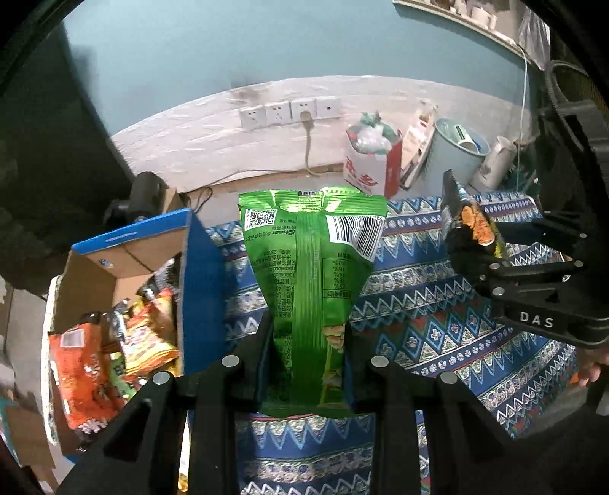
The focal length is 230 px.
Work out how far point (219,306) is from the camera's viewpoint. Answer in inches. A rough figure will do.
Roughly 10 inches
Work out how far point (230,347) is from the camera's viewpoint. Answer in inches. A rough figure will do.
Roughly 10 inches
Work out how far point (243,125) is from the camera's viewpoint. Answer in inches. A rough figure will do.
Roughly 27 inches
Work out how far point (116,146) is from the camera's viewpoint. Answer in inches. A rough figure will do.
Roughly 24 inches
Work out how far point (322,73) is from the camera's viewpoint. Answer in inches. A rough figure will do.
Roughly 22 inches
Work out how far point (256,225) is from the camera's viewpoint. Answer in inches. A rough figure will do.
Roughly 4 inches
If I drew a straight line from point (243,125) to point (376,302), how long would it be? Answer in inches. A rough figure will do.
Roughly 28 inches
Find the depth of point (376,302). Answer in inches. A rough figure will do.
Roughly 11 inches
